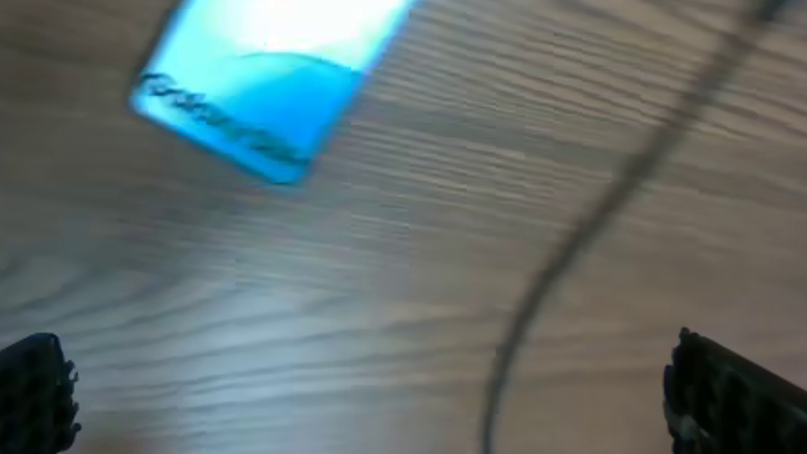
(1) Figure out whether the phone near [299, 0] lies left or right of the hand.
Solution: Left.
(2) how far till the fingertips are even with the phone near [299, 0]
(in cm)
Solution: 15.6 centimeters.
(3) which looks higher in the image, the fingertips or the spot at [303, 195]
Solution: The spot at [303, 195].
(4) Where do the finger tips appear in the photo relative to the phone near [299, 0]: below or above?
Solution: Below.
